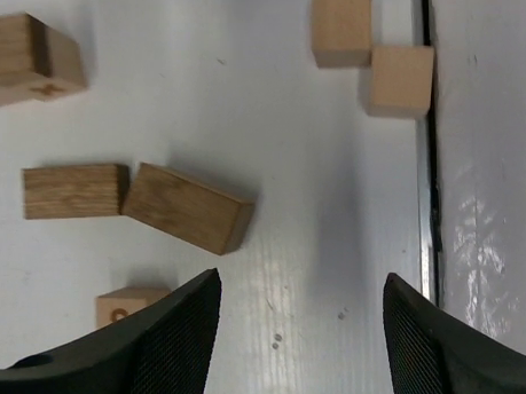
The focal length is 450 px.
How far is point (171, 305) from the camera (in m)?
0.111
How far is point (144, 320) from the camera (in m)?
0.100
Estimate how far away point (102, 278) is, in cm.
27.1
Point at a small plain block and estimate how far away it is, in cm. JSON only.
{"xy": [75, 190], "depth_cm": 25.5}
